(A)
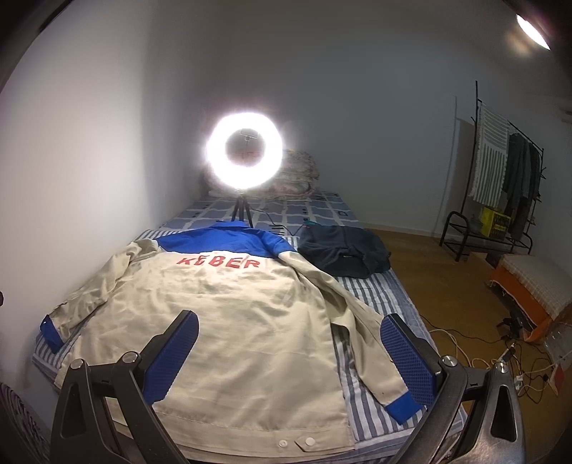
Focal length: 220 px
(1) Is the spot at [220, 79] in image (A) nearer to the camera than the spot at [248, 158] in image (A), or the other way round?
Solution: the spot at [248, 158] in image (A)
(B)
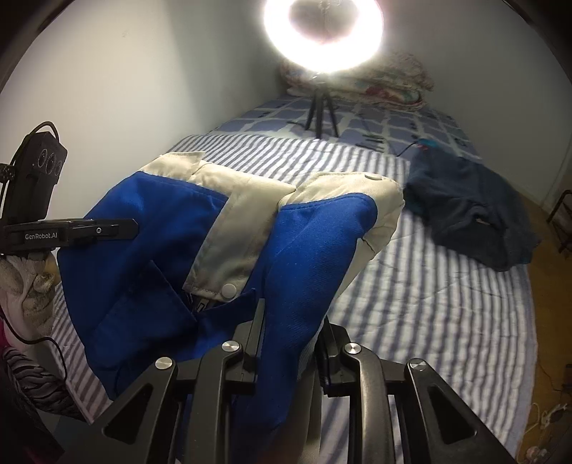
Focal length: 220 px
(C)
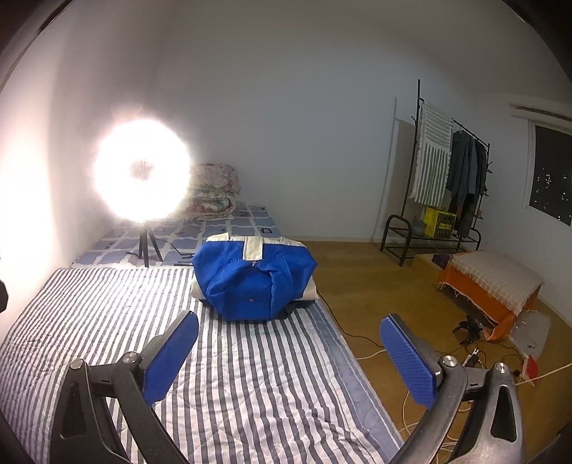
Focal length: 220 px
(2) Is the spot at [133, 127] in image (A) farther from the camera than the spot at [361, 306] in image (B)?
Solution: yes
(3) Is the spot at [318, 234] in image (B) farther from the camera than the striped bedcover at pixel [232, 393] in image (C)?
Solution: no
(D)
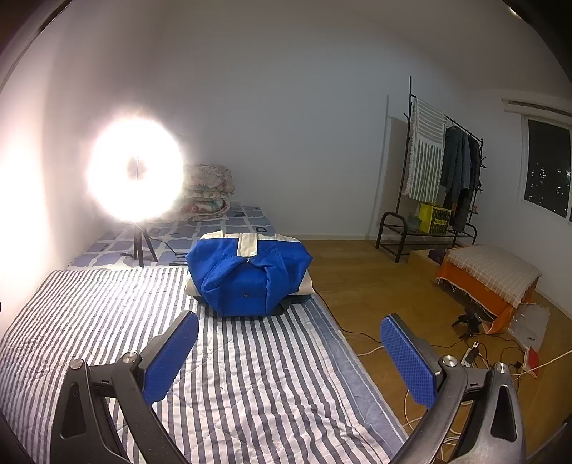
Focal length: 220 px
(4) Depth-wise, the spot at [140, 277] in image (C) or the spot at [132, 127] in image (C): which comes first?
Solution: the spot at [132, 127] in image (C)
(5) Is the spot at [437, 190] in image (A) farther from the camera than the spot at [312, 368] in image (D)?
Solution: yes
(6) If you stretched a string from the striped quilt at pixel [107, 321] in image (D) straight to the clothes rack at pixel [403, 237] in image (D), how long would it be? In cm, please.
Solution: 181.6 centimetres
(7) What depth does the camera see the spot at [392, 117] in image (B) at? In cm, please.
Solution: 73.7 centimetres
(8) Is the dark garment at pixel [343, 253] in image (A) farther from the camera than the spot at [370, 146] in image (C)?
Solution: no
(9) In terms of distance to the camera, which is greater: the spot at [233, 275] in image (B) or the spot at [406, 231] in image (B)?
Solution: the spot at [406, 231] in image (B)
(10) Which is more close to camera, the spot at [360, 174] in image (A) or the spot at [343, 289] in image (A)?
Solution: the spot at [343, 289] in image (A)
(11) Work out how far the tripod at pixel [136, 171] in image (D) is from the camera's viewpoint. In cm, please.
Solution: 57.0 centimetres
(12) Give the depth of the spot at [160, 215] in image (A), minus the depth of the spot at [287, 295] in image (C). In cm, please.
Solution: 46.7 centimetres
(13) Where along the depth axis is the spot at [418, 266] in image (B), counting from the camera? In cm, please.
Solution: 26.8 centimetres
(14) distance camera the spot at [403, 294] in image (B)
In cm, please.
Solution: 24.6 centimetres
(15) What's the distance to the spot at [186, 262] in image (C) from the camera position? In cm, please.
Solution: 78.8 centimetres
